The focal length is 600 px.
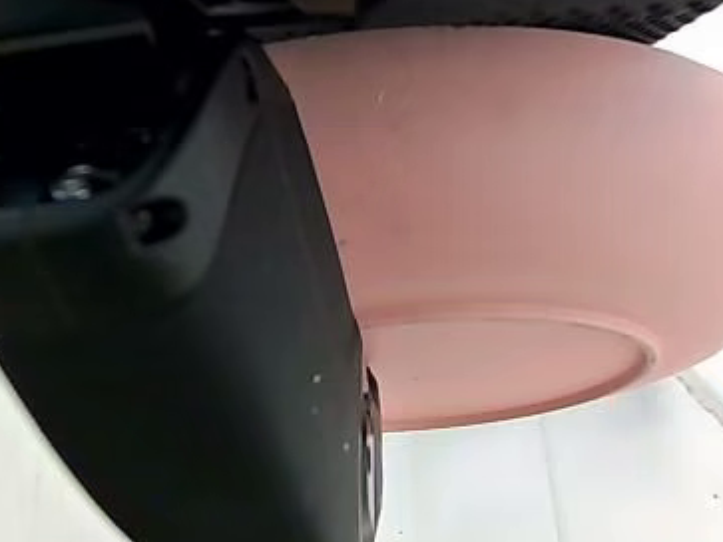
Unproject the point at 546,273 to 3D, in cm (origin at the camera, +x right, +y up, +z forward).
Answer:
(2.9, -0.1, 9.0)

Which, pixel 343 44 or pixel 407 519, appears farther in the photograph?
pixel 407 519

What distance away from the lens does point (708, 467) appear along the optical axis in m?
0.325

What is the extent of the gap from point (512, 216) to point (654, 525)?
0.324m

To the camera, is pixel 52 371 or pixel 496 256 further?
pixel 496 256

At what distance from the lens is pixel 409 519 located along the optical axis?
1.353ft

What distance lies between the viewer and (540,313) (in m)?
0.095

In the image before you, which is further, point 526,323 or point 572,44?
point 526,323

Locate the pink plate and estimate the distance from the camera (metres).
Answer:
(576, 218), 0.086 metres

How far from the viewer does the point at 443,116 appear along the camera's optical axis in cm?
7.9

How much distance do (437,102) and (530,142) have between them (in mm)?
14

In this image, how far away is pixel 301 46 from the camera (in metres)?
0.078

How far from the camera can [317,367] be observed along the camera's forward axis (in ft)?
0.231

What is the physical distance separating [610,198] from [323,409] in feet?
0.167

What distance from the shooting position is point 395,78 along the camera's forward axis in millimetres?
78

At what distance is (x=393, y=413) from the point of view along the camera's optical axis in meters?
0.199

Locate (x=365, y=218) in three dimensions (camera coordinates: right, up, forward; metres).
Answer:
(0.001, 0.007, 0.087)
